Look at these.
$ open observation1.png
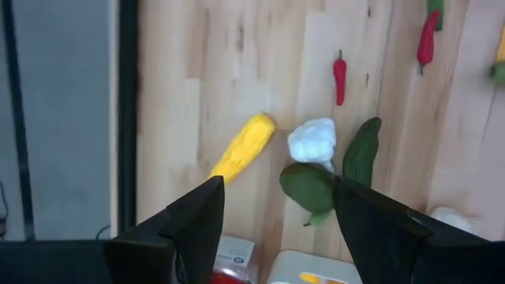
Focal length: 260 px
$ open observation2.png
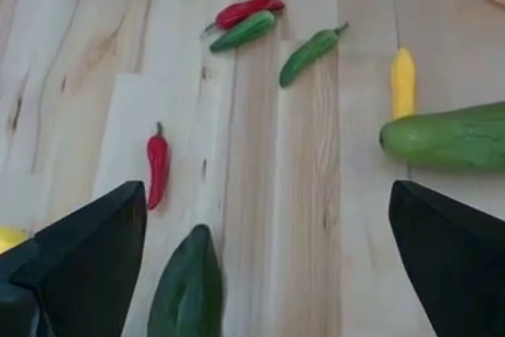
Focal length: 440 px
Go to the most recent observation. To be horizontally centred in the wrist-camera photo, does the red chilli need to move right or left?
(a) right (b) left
(a)
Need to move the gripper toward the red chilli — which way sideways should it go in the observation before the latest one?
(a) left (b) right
(b)
